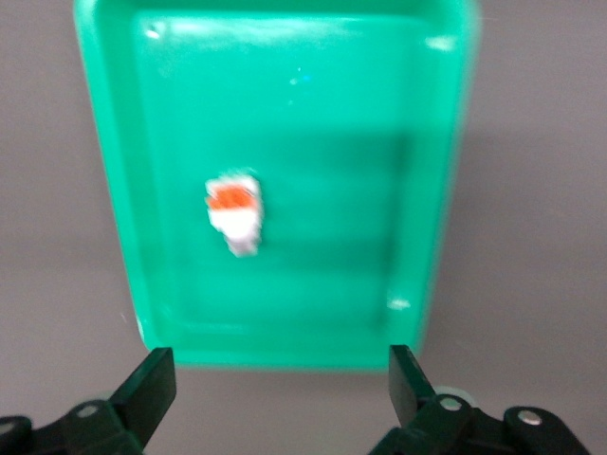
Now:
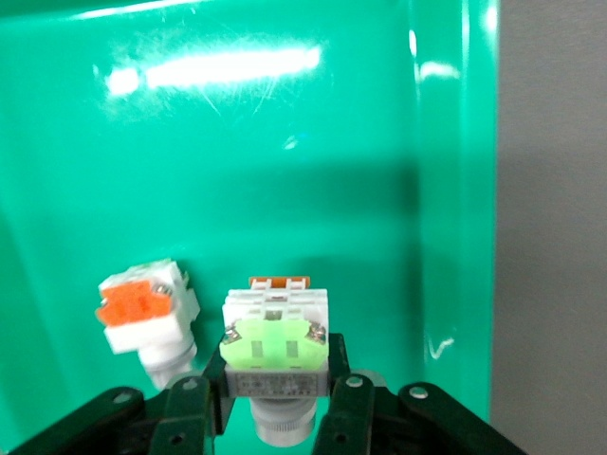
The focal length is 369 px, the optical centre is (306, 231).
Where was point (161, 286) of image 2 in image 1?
[248, 190]
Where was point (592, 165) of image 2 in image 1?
[509, 156]
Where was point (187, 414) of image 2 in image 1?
on the gripper
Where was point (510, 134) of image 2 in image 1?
[466, 130]
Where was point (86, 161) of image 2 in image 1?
[207, 106]
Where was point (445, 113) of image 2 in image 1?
[429, 114]
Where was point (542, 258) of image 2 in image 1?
[472, 208]
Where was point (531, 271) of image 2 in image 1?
[464, 215]
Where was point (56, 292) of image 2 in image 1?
[170, 187]
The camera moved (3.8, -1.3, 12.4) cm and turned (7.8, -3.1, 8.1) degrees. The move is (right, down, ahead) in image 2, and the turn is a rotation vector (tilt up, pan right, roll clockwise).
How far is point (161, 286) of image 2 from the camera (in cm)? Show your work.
Same point in image 1: (248, 190)
Lens distortion: small
Corrected for the turn = (248, 190) rotated by (-7.8, 3.1, -8.1) degrees = (267, 247)
Shift in x = 267 - 161 = 106 px
Pixels from centre = 267 - 306 = -39 px
Depth = (focal length * move right - pixels from centre * move ahead) / shift = (369 * 3.8 - (-39) * 12.4) / 106 = (1402.2 - (-483.6)) / 106 = 1885.8 / 106 = 17.8 cm
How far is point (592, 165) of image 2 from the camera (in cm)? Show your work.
Same point in image 1: (509, 156)
Lens distortion: small
Corrected for the turn = (509, 156) rotated by (-7.8, 3.1, -8.1) degrees = (521, 176)
Shift in x = 521 - 592 = -71 px
Pixels from centre = 521 - 306 = 215 px
Depth = (focal length * move right - pixels from centre * move ahead) / shift = (369 * 3.8 - 215 * 12.4) / (-71) = (1402.2 - 2666) / (-71) = -1263.8 / (-71) = 17.8 cm
